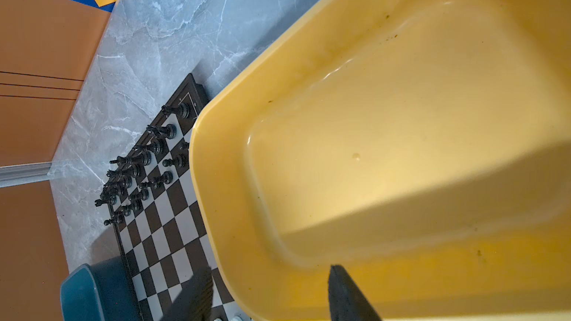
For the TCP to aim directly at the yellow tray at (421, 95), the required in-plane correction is 4.1 in to the right and 1.4 in up.
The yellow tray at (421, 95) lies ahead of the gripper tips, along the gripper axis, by 3.8 in.
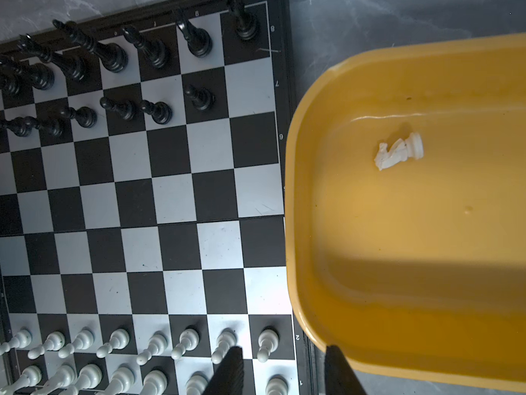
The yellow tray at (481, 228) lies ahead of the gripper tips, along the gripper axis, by 3.8 in.
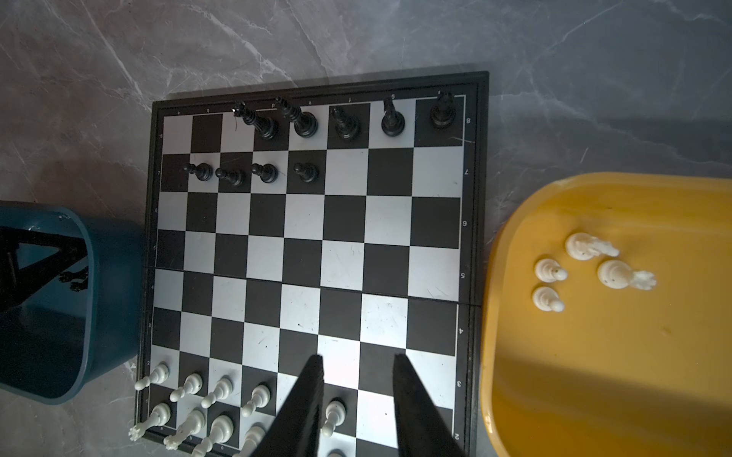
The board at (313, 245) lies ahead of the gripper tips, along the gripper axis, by 4.8 in.
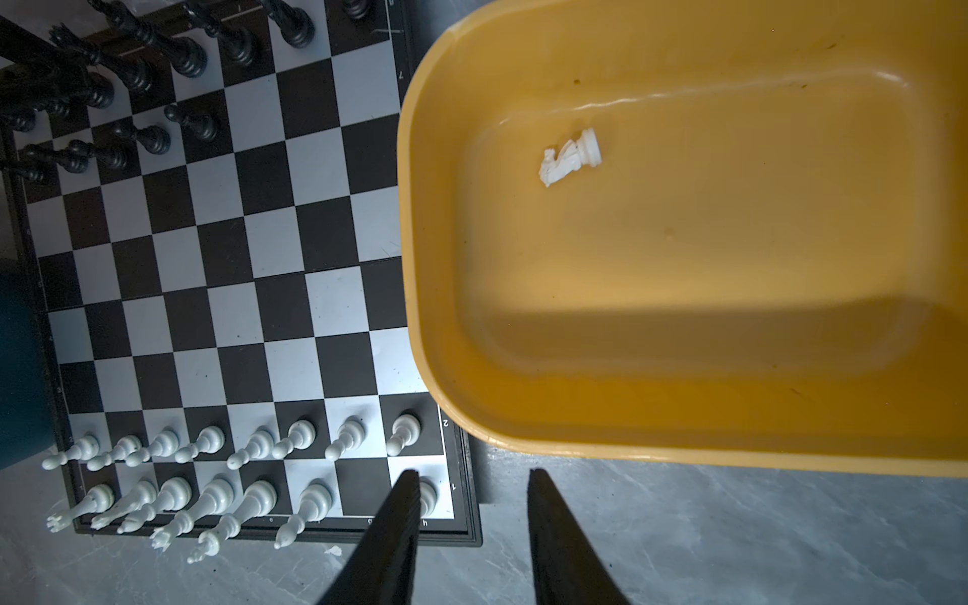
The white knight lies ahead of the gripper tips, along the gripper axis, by 4.8 in.
